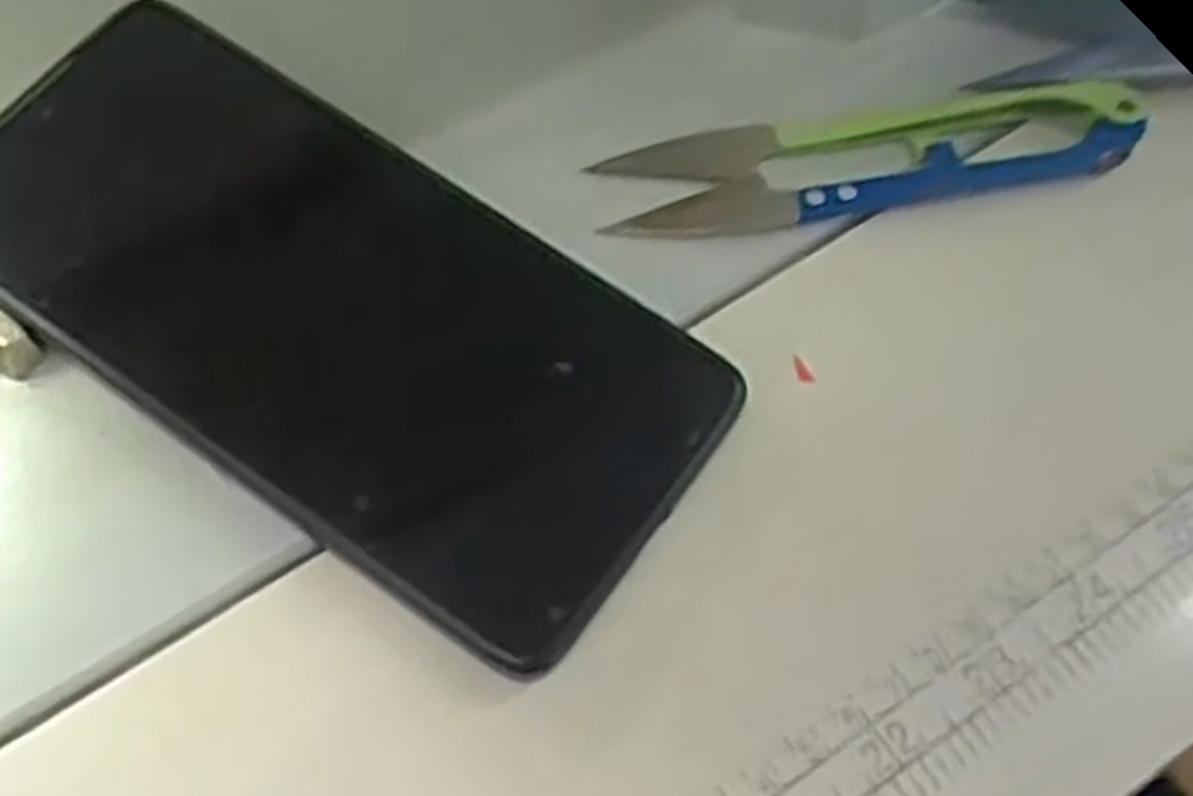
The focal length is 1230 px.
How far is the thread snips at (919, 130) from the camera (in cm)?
26.9
